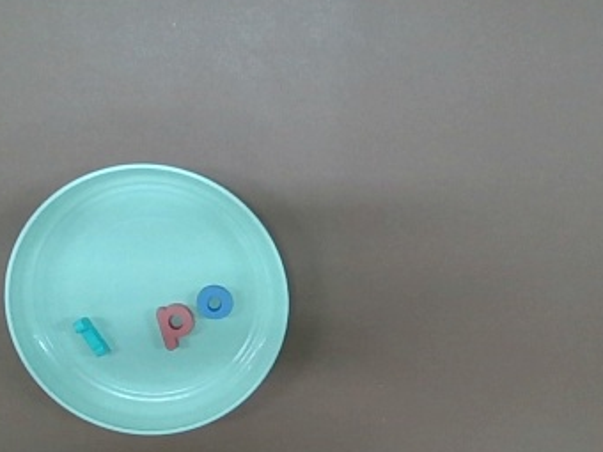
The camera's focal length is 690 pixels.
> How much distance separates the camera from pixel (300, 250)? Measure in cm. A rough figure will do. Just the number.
50
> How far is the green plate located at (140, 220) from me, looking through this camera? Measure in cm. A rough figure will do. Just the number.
48
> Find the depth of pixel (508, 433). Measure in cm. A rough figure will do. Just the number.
54
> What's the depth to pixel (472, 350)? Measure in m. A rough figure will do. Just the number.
0.53
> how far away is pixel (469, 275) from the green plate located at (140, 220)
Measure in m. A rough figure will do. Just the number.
0.24
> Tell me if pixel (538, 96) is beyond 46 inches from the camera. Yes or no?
No.
